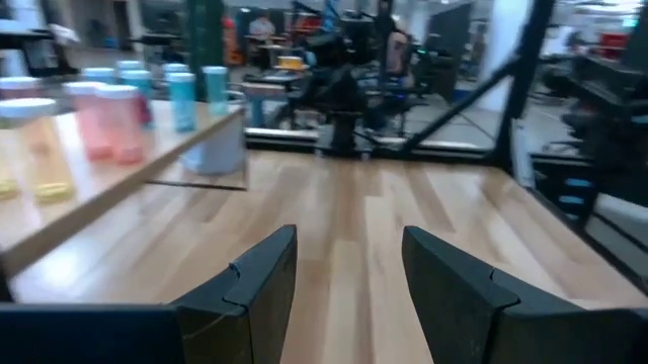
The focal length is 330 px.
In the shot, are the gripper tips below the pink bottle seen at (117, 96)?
Yes.
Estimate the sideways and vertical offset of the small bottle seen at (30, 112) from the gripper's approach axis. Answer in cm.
The in-plane displacement from the gripper axis to the small bottle seen at (30, 112) amounts to 18.1 cm left and 3.0 cm up.
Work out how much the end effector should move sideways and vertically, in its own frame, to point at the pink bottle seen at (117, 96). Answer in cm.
To line the gripper up with the pink bottle seen at (117, 96) in its own frame, it should move 17.2 cm left and 3.4 cm up.
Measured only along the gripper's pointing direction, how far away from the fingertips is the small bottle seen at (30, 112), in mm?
The small bottle seen at (30, 112): 94 mm.
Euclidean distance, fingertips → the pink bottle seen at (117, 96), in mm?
Around 238 mm to the pink bottle seen at (117, 96).
